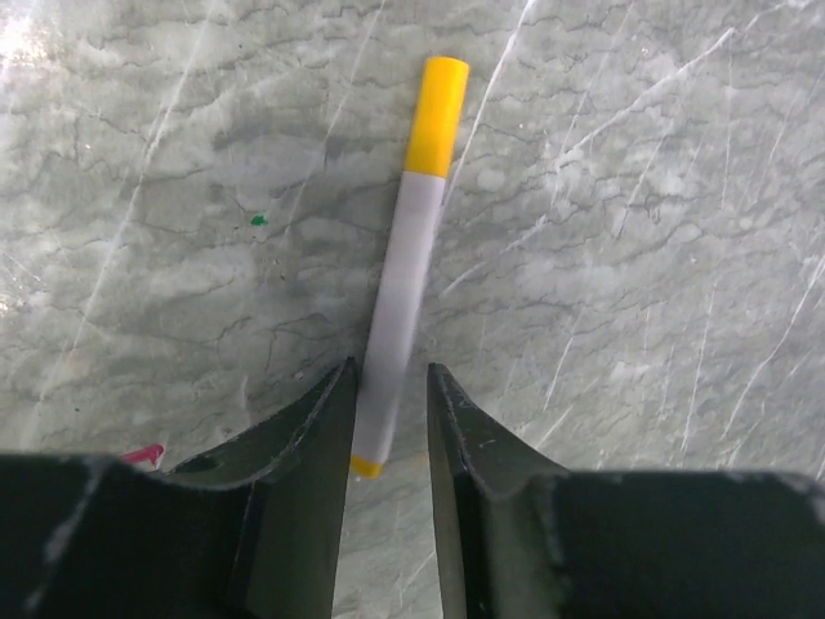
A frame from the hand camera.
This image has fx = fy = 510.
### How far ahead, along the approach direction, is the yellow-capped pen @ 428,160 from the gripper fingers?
About 3.7 cm

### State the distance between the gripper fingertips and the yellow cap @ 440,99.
About 7.7 cm

